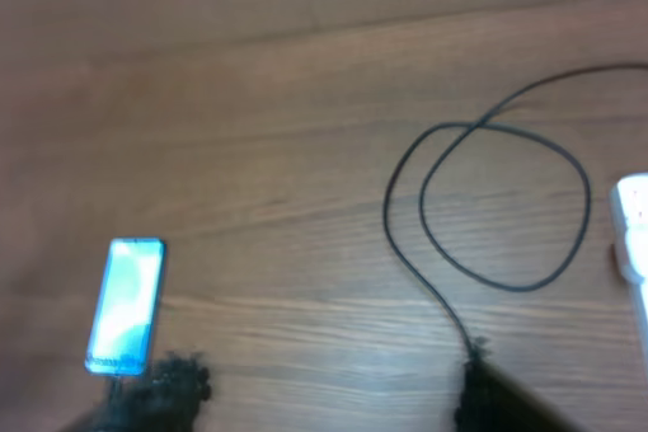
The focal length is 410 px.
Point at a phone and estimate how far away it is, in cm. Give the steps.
Location: (128, 292)
Edge pixels: (113, 375), (138, 238)
Span in the image = √((138 − 113)² + (375 − 238)²) = 139 px
Actual span ≈ 16.2 cm
Distance = focal length × actual span / span in the image = 410 × 16.2 / 139 = 47.8 cm
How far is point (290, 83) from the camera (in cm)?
55.6
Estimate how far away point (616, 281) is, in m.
0.396
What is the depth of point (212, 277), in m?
0.485
